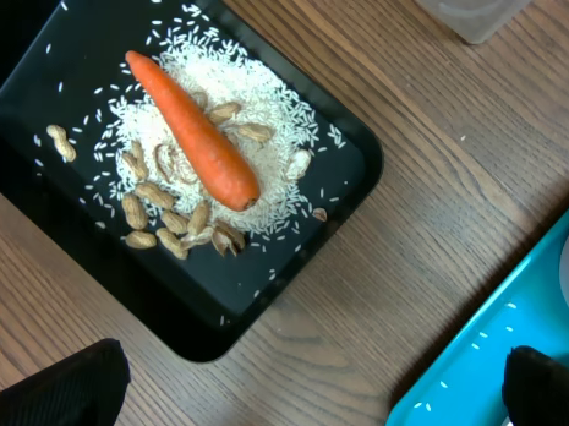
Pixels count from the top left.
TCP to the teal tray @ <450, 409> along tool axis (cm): 11.9
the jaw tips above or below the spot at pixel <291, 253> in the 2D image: below
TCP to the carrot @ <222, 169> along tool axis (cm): 16.1
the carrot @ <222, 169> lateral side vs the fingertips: left
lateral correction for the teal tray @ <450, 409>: right
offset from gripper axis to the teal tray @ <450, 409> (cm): 9.4 to the right; 16.7 down
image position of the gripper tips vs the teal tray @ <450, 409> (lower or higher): higher
